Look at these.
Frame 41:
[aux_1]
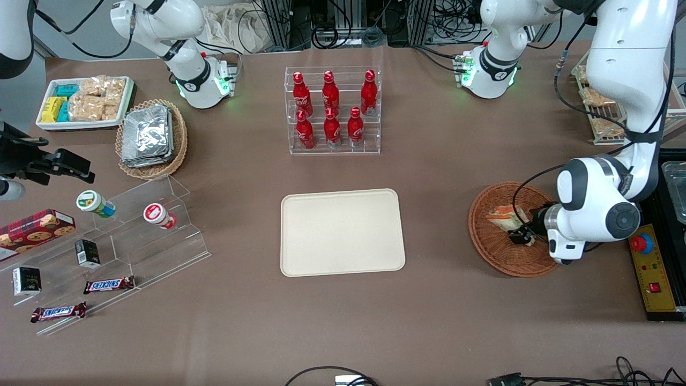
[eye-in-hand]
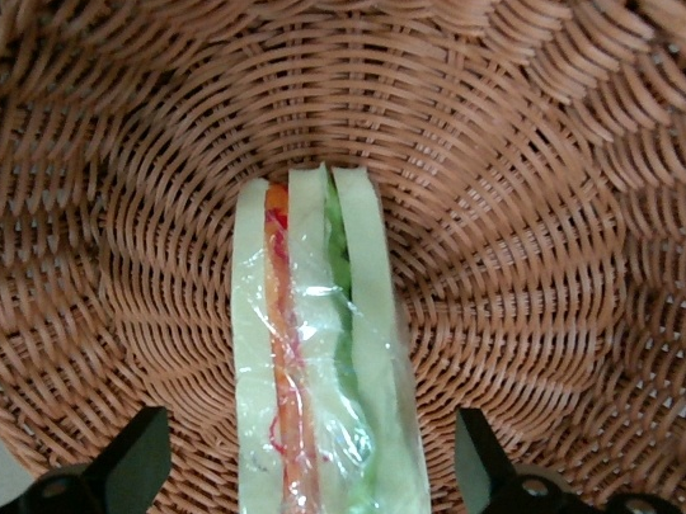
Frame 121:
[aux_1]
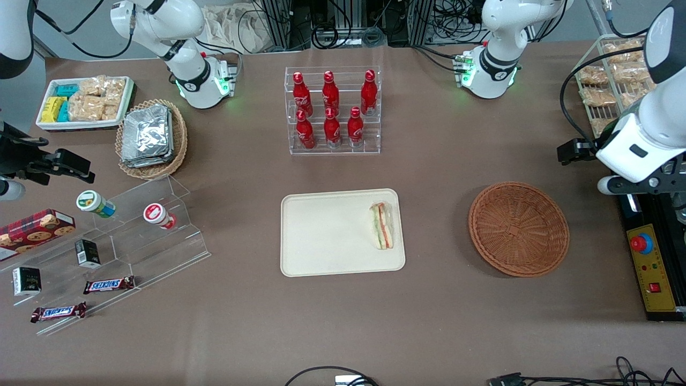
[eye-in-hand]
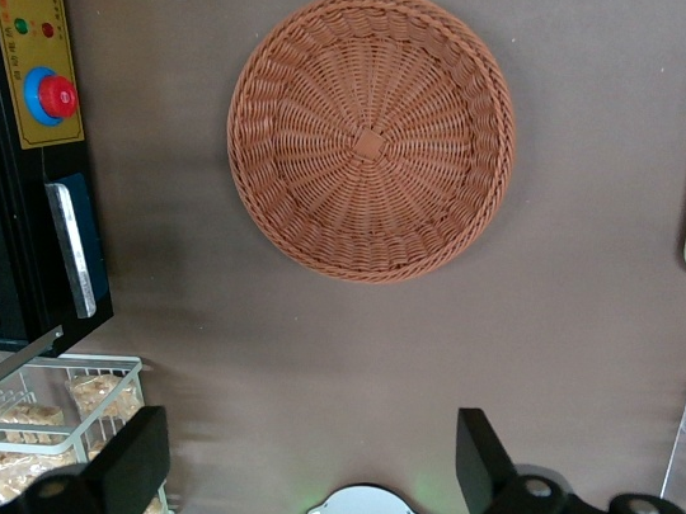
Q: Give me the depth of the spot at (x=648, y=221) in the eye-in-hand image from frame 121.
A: Approximately 536 mm.
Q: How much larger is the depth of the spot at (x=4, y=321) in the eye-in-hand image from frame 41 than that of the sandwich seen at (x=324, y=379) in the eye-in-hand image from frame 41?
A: Approximately 57 mm.
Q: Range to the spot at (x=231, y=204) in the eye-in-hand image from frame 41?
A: Approximately 190 mm.
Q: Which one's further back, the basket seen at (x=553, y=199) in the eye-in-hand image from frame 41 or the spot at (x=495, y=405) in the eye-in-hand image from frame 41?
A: The spot at (x=495, y=405) in the eye-in-hand image from frame 41.
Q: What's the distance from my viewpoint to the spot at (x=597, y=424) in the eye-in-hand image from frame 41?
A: Approximately 198 mm.
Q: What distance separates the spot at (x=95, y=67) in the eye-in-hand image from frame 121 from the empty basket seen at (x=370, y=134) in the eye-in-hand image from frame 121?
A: Approximately 327 mm.
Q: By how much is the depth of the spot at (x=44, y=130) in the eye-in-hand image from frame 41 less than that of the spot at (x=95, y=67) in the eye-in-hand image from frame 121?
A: 400 mm.
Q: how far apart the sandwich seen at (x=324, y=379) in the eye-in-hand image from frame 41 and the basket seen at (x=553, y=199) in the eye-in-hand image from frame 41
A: Approximately 103 mm.
